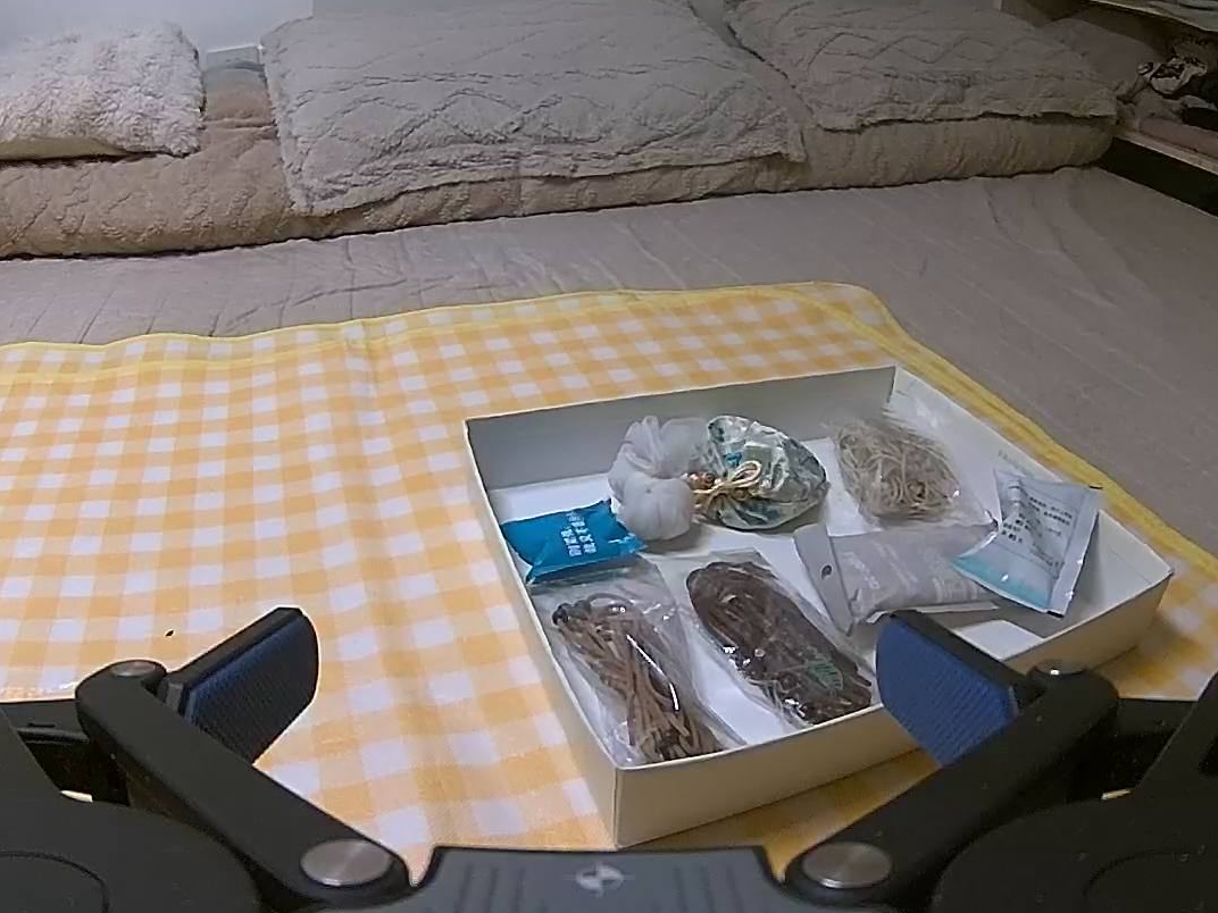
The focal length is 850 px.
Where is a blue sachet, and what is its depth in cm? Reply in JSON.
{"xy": [577, 544], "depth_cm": 44.1}
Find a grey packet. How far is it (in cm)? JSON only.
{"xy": [884, 572], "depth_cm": 40.9}
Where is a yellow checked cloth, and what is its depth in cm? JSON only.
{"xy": [88, 499], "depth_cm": 47.8}
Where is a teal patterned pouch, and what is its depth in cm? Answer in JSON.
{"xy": [765, 470], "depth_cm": 47.8}
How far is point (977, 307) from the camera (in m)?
0.825
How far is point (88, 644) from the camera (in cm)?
36.8
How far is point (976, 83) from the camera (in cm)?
125.3
